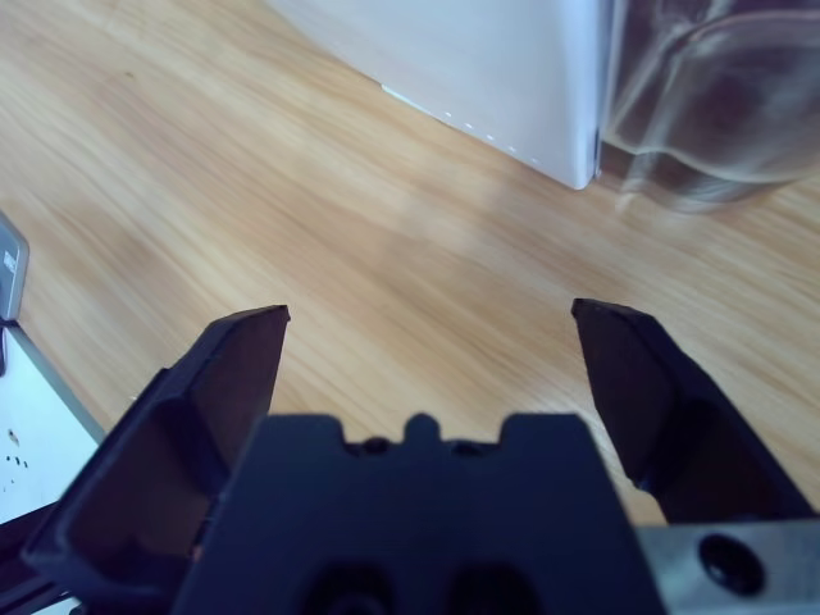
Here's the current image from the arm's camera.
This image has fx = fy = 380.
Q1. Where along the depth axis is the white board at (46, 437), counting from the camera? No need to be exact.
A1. 423 mm

